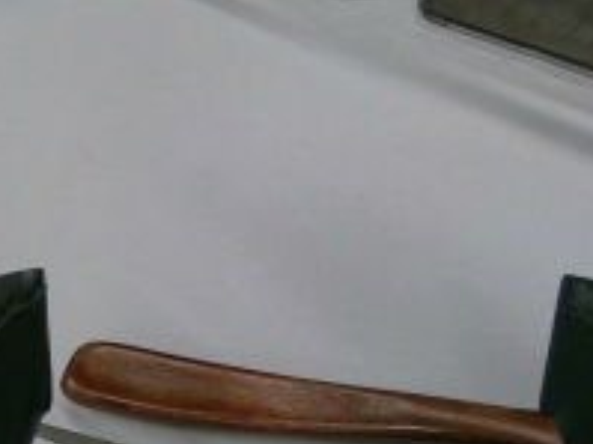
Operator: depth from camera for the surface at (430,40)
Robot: 22 centimetres.
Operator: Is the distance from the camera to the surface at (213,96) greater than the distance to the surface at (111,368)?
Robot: Yep.
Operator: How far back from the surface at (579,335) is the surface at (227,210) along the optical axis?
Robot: 9 centimetres.
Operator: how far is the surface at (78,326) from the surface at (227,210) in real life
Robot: 5 centimetres.
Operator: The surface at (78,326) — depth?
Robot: 16 centimetres.
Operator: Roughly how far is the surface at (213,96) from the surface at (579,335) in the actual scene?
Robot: 15 centimetres.
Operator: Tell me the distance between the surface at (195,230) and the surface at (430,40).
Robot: 10 centimetres.
